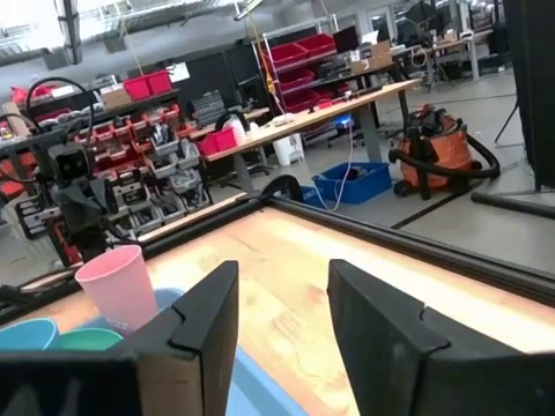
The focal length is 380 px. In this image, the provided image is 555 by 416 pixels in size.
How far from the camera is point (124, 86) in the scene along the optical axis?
216.3 centimetres

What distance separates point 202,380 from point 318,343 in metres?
0.34

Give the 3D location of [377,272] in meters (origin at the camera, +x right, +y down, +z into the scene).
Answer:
(0.120, 0.078, 0.465)

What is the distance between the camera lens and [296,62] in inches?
148.79

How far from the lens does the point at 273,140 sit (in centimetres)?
243.1

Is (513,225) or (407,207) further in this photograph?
(407,207)

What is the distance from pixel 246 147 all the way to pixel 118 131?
0.78 meters

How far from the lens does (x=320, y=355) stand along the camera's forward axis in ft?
1.19

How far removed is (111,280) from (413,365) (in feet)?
1.35

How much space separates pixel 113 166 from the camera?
2244 millimetres

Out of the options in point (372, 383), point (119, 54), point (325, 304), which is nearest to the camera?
point (372, 383)

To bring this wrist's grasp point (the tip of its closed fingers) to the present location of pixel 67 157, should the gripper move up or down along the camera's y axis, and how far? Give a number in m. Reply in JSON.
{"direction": "up", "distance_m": 0.094}

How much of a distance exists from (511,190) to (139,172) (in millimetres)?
2269

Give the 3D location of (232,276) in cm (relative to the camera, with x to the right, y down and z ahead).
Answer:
(-1.1, 1.7, 9.1)

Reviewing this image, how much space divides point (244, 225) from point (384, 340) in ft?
2.19

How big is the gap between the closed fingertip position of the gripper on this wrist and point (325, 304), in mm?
340

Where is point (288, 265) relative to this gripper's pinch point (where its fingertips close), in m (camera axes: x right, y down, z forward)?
(0.014, 0.064, 0.434)

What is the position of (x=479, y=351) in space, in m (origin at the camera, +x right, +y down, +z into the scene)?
(0.031, 0.022, 0.060)

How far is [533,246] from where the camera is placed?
182.7 centimetres

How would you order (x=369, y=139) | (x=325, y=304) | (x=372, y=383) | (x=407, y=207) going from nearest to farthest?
(x=372, y=383)
(x=325, y=304)
(x=407, y=207)
(x=369, y=139)

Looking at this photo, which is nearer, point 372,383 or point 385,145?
point 372,383

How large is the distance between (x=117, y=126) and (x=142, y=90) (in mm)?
270

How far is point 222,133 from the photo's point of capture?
7.751 feet

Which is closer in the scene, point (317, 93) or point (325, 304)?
point (325, 304)

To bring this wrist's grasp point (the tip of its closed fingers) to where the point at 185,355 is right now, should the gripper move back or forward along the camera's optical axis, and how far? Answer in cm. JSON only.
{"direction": "back", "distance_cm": 5.5}

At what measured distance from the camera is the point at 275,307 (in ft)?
1.49

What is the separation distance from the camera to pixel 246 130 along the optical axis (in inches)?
102.86
